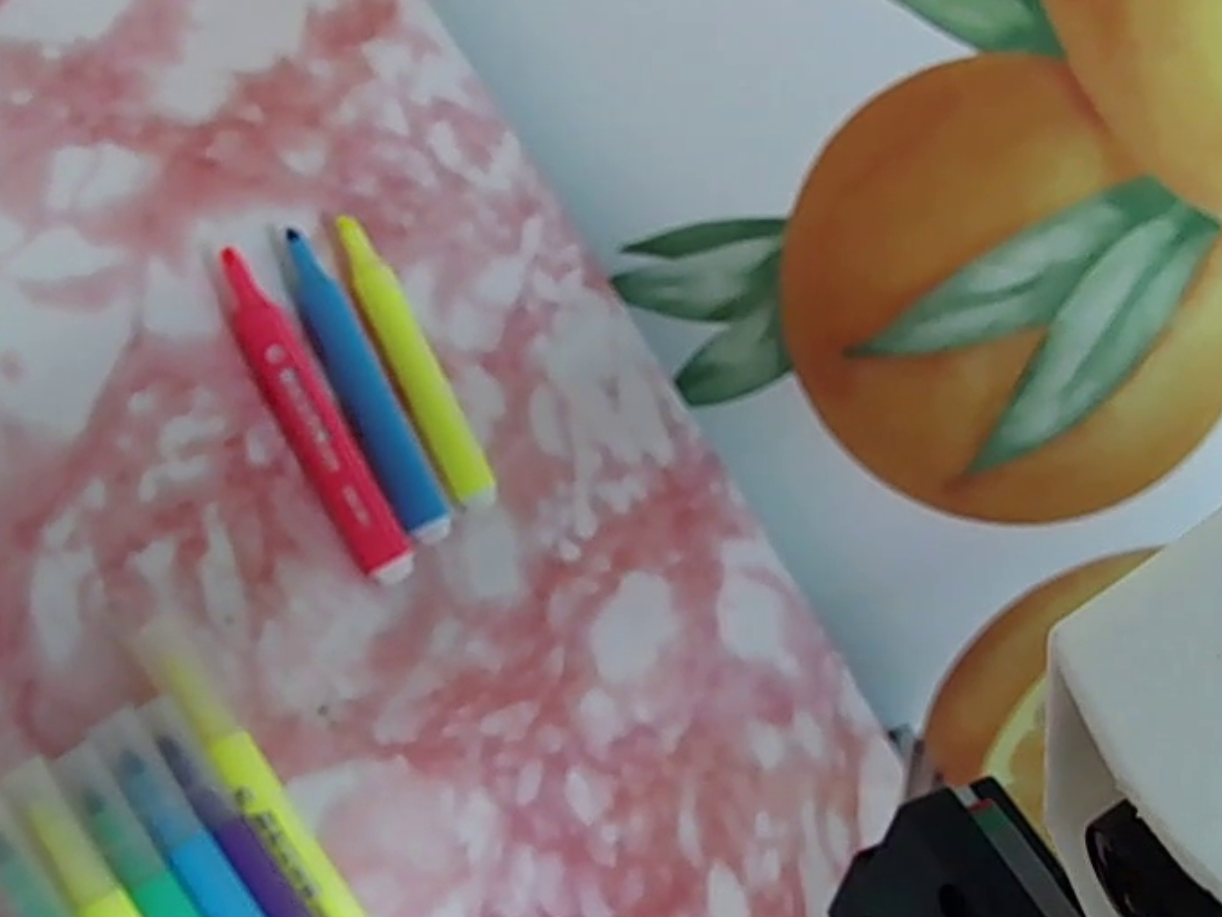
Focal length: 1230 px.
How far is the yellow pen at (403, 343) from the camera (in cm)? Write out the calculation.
Real size ~ 12.1 cm
Endpoints: (341, 216), (481, 502)
Size in pixels = sqrt((481 - 341)**2 + (502 - 216)**2) = 318 px
Depth = focal length * real size / size in pixels = 1230 * 12.1 / 318 = 46.8 cm
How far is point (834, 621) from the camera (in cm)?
72.8
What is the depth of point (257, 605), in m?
0.342
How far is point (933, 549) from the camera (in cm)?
69.2
